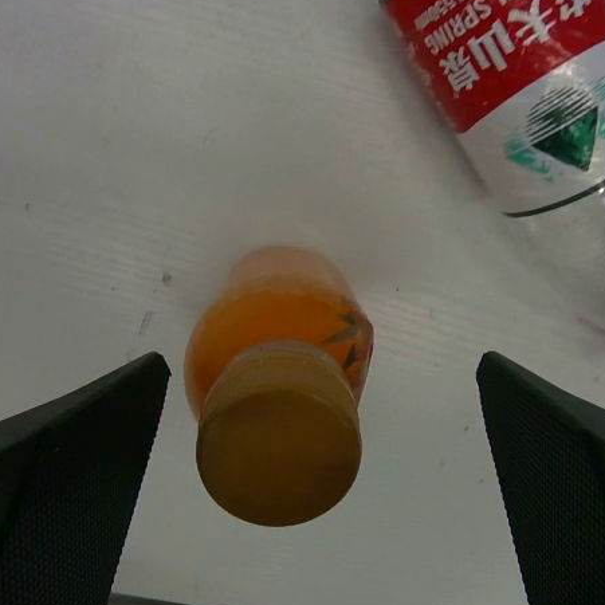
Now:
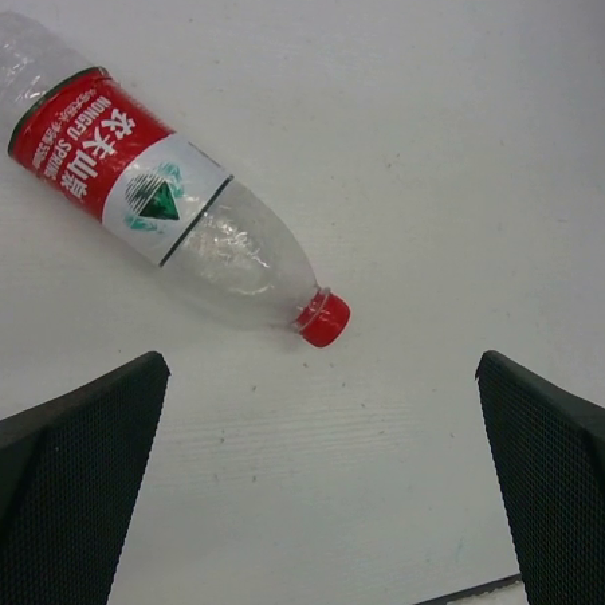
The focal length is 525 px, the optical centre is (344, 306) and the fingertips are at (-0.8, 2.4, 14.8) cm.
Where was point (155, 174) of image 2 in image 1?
[587, 92]
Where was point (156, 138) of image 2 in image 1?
out of view
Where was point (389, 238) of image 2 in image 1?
out of view
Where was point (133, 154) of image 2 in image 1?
[571, 52]
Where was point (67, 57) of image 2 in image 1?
out of view
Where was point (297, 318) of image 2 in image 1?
out of view
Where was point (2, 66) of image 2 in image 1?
out of view
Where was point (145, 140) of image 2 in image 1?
[595, 31]
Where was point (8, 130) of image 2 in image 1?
out of view
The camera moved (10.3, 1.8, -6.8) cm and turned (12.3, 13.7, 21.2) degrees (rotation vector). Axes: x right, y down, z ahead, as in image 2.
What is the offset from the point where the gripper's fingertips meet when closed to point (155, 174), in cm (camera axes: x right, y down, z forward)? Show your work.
Match in image 1: (587, 92)
Lens distortion: small
Without the rotation = (587, 92) rotated by (-12.3, -13.7, -21.2) degrees = (378, 180)
Parallax in x = 378 - 155 = 223 px
Pixels from centre = 378 - 344 = 34 px
Depth = (focal length * move right - pixels from centre * move ahead) / parallax = (525 * 10.3 - 34 * (-6.8)) / 223 = (5407.5 - (-231.2)) / 223 = 5638.7 / 223 = 25.3 cm
Right of the camera = (x - centre x) * depth / focal length = (155 - 344) * 25.3 / 525 = -9.1 cm
Down from the camera = (y - centre y) * depth / focal length = (174 - 306) * 25.3 / 525 = -6.4 cm
From the fingertips = (right, down, depth) - fingertips = (-9.1, -6.4, 25.3) - (-0.8, 2.4, 14.8) = (-8.3, -8.8, 10.5) cm
Between the fingers? no
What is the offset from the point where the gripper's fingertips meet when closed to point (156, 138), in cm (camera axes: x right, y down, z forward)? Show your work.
Match in image 1: out of view, so can't triangulate
Depth by eye ~ 25.3 cm
Right of the camera = (x - centre x) * depth / focal length = (156 - 344) * 25.3 / 525 = -9.1 cm
Down from the camera = (y - centre y) * depth / focal length = (138 - 306) * 25.3 / 525 = -8.1 cm
From the fingertips = (right, down, depth) - fingertips = (-9.1, -8.1, 25.3) - (-0.8, 2.4, 14.8) = (-8.3, -10.5, 10.5) cm
Between the fingers? no
